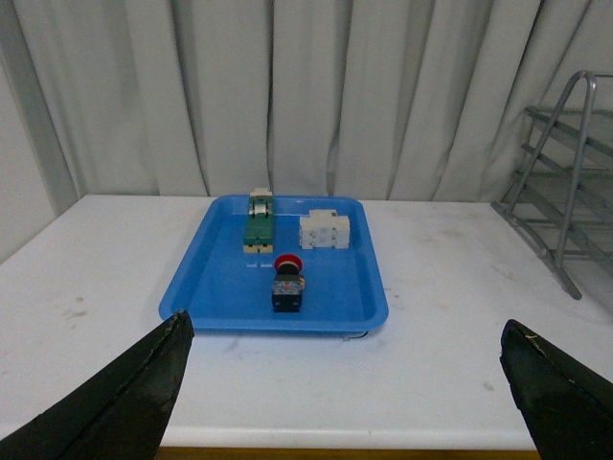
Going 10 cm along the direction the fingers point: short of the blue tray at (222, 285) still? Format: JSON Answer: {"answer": true}
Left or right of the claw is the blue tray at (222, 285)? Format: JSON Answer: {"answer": "left"}
